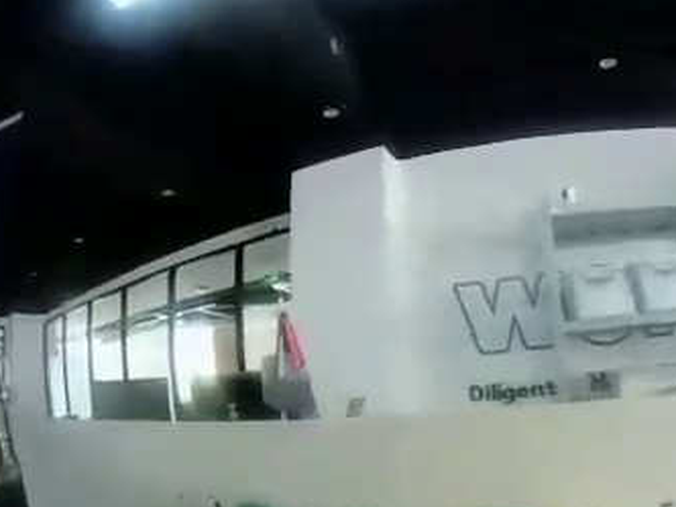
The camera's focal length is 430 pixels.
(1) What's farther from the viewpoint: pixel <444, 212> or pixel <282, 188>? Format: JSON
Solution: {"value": "pixel <282, 188>"}
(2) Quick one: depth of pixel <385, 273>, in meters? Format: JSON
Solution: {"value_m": 2.63}
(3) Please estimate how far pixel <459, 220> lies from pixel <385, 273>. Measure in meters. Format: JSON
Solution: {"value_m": 0.58}
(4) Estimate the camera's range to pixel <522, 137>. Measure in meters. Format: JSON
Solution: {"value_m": 2.64}
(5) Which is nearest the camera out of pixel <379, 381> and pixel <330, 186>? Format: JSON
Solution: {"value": "pixel <379, 381>"}
